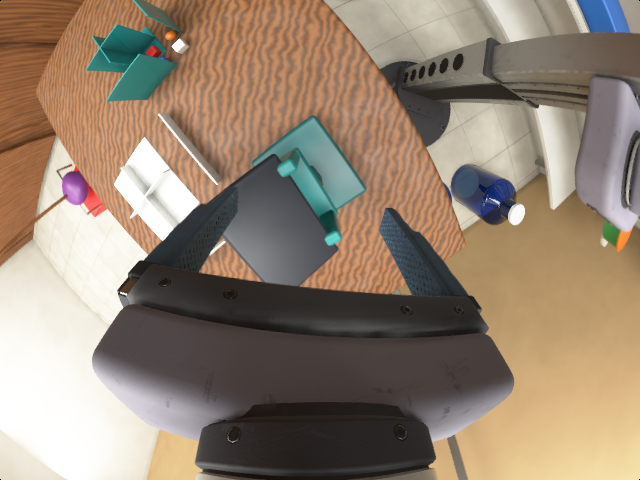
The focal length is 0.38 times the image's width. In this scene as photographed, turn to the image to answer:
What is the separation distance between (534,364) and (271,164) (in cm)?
115.7

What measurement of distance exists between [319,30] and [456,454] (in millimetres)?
1218

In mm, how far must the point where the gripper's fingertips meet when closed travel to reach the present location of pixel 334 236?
119

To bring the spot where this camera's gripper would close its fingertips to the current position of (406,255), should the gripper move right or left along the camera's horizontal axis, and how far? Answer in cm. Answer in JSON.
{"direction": "right", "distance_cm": 6.6}

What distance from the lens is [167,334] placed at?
0.167 feet

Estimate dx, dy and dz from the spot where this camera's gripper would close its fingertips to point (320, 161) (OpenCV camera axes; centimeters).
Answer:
(0.9, -11.7, 21.9)

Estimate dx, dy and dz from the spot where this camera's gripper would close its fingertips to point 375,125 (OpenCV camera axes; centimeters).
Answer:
(11.1, -18.7, 20.1)

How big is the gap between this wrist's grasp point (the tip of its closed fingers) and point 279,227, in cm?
9.4

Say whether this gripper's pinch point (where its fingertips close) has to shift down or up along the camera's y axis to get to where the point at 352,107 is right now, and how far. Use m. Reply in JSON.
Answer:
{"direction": "up", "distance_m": 0.214}

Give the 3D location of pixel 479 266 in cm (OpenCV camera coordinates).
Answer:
(91.1, 15.1, 116.1)

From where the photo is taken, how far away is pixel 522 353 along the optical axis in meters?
0.68

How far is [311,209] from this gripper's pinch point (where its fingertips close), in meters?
0.10

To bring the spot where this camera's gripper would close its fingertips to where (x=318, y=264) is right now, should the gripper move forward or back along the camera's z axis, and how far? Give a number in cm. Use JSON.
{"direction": "forward", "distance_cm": 11.9}

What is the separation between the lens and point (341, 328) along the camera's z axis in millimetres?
66

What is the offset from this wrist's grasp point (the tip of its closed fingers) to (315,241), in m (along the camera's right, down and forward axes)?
(0.002, 0.029, 0.110)

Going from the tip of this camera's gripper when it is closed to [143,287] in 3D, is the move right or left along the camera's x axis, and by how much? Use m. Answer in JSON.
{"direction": "left", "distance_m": 0.050}

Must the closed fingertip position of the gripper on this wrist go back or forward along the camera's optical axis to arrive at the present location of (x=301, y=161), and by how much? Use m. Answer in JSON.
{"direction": "forward", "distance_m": 0.139}

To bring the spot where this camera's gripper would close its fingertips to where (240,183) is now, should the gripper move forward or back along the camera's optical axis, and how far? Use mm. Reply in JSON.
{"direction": "forward", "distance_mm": 51}

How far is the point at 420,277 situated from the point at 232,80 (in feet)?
1.45

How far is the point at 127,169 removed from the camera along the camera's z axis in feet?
1.29
